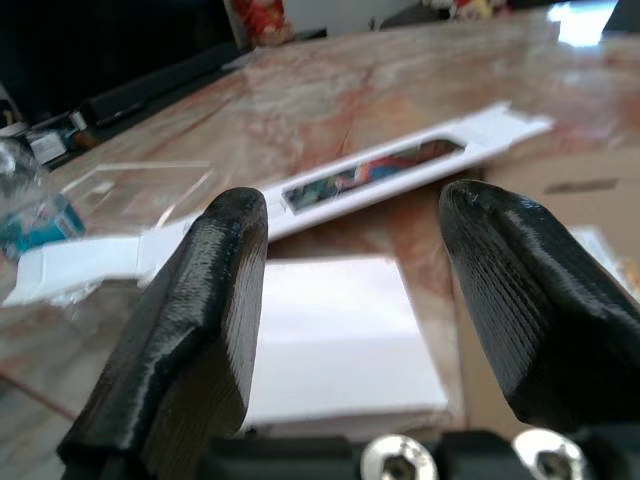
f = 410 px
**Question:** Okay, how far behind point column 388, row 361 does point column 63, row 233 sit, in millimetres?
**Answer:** 94 mm

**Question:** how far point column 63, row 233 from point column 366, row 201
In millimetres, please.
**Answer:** 188 mm

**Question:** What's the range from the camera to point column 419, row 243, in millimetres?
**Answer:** 232 mm

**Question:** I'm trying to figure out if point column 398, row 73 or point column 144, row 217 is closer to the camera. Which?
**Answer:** point column 144, row 217

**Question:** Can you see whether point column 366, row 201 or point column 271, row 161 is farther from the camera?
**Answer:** point column 271, row 161

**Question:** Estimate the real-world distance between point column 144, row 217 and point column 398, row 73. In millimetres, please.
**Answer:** 442 mm

